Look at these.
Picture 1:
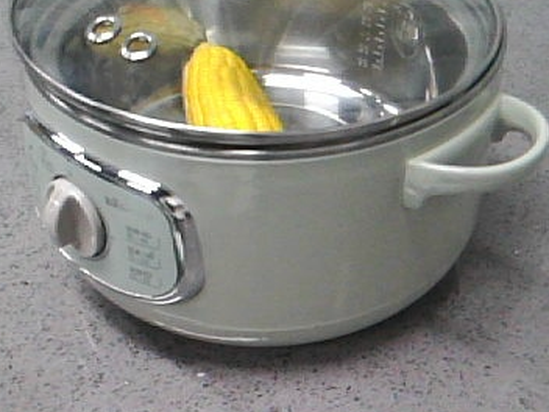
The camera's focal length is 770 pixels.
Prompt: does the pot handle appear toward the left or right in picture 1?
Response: Right

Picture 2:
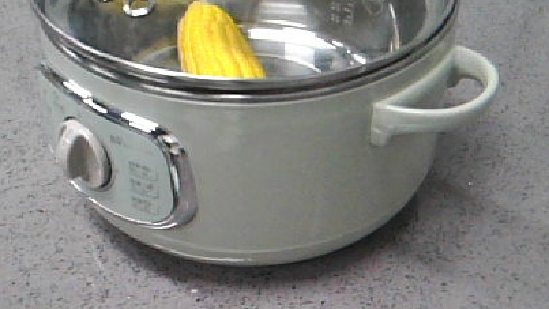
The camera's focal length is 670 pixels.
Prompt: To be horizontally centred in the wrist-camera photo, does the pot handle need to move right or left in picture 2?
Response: Left

